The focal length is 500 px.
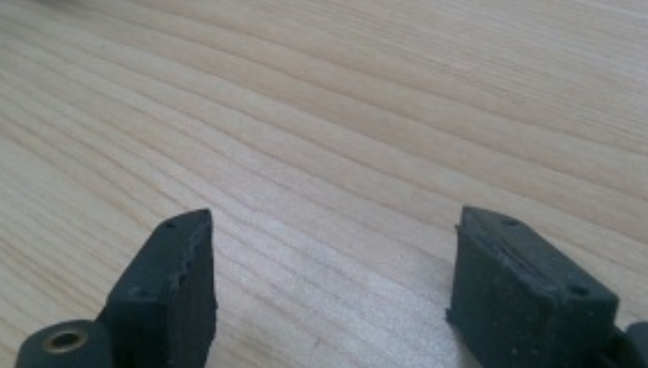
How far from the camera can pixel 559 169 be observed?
0.126 m

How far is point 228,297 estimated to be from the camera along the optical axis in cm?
11.8

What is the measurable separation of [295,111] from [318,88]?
1.1cm

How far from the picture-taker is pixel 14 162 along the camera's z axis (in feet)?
0.514

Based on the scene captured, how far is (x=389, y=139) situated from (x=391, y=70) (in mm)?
27

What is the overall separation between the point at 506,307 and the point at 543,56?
0.097 meters

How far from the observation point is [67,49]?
0.189 m

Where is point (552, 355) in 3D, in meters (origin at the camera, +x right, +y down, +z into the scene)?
(0.031, 0.024, 0.069)

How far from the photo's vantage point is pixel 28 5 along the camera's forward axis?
0.702 feet

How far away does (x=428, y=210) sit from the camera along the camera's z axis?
0.408ft

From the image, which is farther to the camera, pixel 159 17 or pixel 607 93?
pixel 159 17

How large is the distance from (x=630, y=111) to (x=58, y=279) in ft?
0.510

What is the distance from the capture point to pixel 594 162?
12.6cm

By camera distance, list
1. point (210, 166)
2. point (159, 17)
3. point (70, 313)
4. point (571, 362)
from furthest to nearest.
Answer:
1. point (159, 17)
2. point (210, 166)
3. point (70, 313)
4. point (571, 362)

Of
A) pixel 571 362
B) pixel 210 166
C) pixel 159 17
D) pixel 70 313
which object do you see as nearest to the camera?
pixel 571 362

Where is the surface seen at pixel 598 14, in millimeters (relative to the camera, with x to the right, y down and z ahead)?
(81, -50, 156)

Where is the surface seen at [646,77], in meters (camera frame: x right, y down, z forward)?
(0.086, -0.028, 0.140)

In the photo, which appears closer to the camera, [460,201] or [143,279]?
[143,279]

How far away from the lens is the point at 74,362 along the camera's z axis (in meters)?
0.057

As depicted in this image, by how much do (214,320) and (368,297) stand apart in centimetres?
3.5

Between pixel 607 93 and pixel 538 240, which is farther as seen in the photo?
pixel 607 93

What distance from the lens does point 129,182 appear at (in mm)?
144

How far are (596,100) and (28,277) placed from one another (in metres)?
0.159
